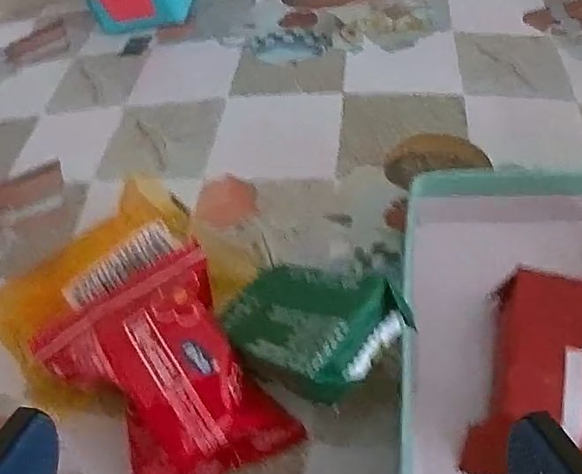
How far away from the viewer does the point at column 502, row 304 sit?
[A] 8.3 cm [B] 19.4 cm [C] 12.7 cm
[B] 19.4 cm
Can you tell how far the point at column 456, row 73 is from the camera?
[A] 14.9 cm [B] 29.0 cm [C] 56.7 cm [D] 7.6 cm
[B] 29.0 cm
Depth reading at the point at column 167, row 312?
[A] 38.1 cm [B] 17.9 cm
[B] 17.9 cm
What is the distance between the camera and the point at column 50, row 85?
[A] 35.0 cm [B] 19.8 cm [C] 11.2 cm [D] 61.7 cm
[A] 35.0 cm
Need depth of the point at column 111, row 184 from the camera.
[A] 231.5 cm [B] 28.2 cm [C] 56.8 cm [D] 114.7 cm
[B] 28.2 cm
